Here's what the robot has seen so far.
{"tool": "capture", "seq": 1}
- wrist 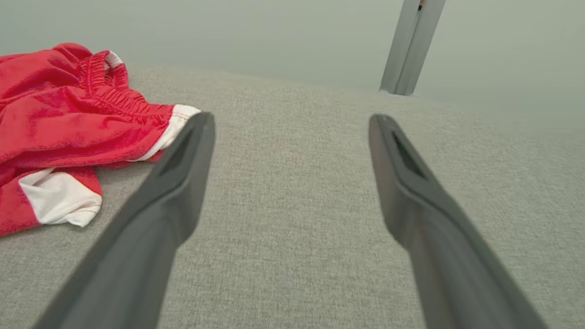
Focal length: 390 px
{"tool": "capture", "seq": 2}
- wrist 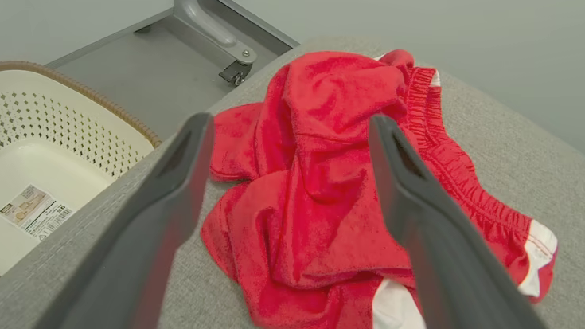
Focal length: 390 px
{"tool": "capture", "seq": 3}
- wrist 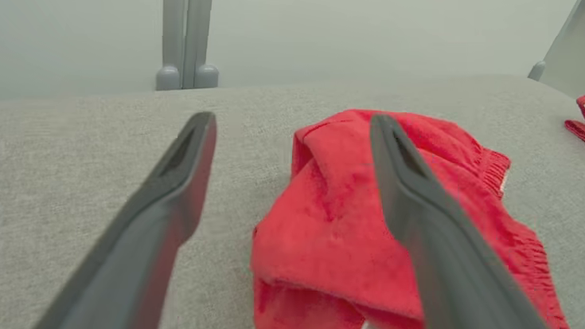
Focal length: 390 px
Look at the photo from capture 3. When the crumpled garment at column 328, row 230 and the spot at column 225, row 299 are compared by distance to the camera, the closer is the crumpled garment at column 328, row 230.
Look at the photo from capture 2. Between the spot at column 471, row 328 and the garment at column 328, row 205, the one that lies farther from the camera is the garment at column 328, row 205.
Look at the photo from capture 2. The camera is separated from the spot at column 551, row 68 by 0.594m.
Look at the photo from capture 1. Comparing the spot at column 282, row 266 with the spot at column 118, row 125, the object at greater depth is the spot at column 118, row 125.
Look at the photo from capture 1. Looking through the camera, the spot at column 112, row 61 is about 0.414m away.
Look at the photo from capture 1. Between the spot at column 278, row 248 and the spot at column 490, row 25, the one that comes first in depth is the spot at column 278, row 248.
